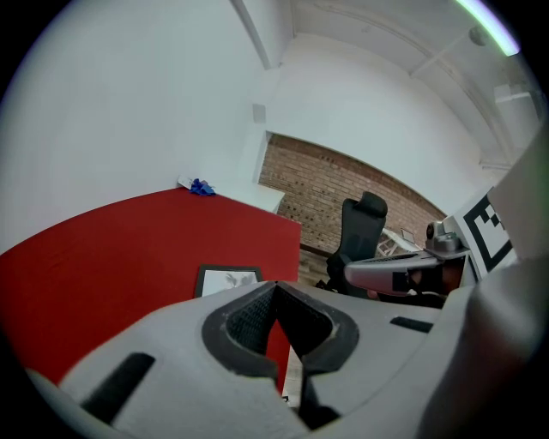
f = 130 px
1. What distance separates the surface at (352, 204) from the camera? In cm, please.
~100.5 cm
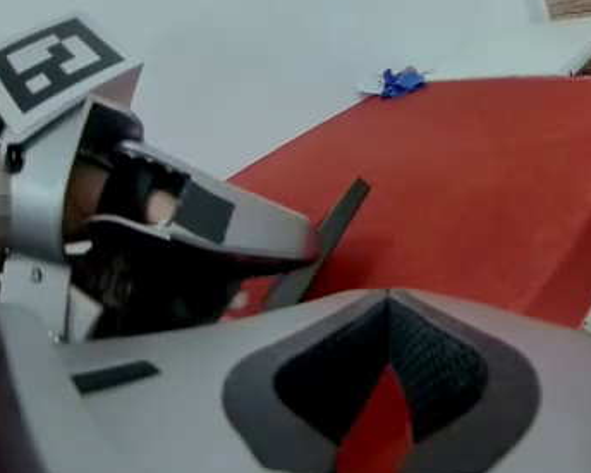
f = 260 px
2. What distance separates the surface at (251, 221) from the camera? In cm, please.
~12.8 cm
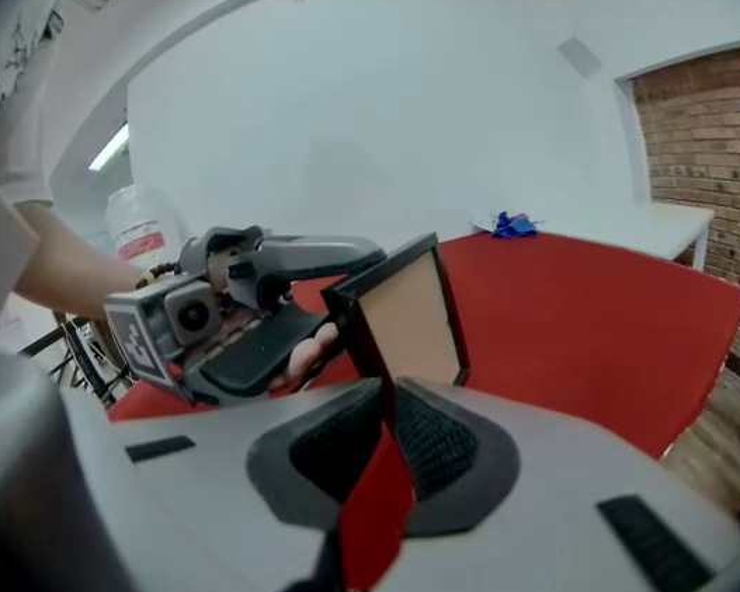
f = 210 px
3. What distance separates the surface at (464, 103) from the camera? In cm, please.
~57.8 cm
